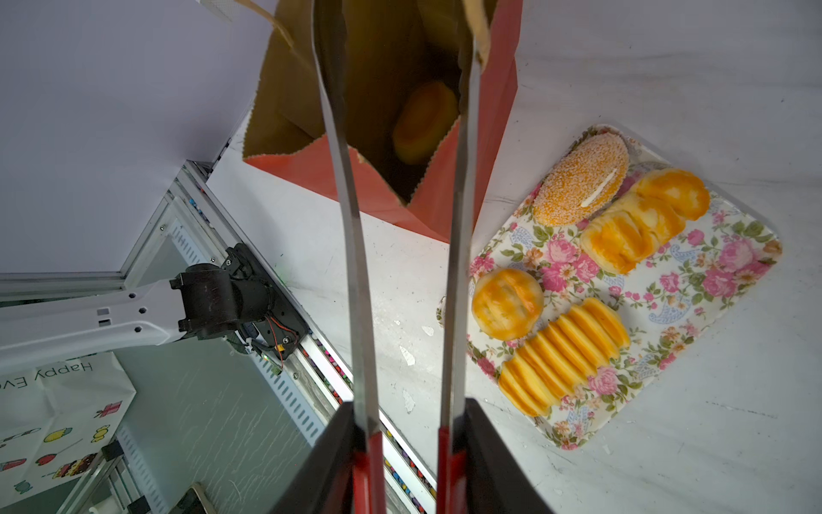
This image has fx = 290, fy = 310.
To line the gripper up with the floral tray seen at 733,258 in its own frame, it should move 34 centimetres right and 5 centimetres down.
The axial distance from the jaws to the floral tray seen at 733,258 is 20 centimetres.
